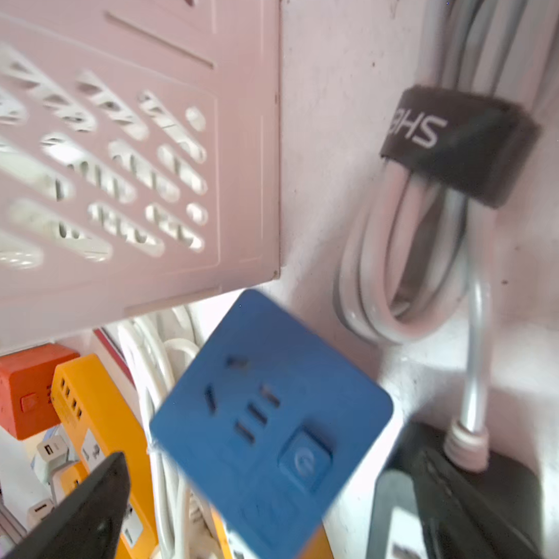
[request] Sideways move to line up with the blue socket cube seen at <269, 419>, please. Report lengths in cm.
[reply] left: 0.2 cm
